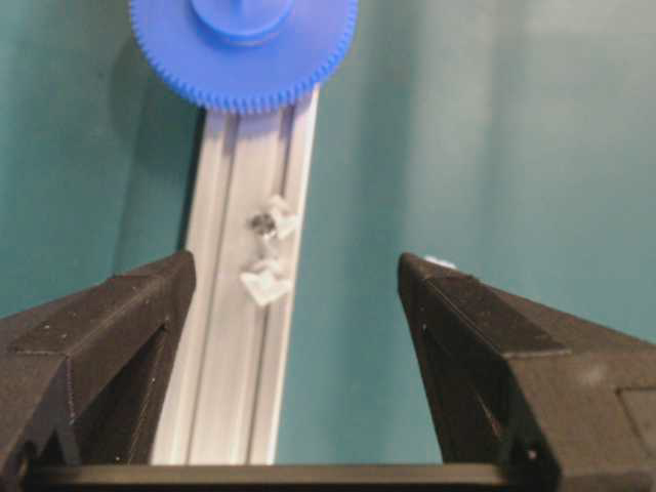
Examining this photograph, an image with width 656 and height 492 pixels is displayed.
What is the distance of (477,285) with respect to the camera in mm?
133

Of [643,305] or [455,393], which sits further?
[643,305]

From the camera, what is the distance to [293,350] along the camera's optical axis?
33.0 centimetres

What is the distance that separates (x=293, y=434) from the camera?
1.053 ft

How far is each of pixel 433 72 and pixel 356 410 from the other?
0.614 feet

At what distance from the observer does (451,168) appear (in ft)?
1.160

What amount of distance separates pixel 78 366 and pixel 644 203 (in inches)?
13.14

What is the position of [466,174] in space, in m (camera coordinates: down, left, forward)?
(-0.036, -0.082, 0.353)

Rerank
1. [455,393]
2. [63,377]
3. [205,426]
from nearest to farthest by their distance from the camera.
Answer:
[63,377]
[455,393]
[205,426]

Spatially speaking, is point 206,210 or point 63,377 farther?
point 206,210

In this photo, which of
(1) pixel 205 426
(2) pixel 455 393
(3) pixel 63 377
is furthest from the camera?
(1) pixel 205 426

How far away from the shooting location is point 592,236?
348 mm

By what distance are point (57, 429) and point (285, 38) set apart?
25.9cm

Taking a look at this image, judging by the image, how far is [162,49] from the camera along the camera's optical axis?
319mm

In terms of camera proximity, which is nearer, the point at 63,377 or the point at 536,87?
the point at 63,377

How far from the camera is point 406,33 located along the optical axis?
0.365 meters

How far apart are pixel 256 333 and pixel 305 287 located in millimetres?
38

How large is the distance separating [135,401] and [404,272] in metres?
0.067

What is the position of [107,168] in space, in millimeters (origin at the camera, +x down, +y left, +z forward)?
(-40, 113, 352)

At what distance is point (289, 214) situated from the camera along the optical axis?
32.0 cm

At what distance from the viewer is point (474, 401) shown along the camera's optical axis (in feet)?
0.416

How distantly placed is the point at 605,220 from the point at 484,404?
0.273 m

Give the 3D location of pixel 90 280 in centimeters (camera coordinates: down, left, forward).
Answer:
(2.0, 11.6, 33.7)
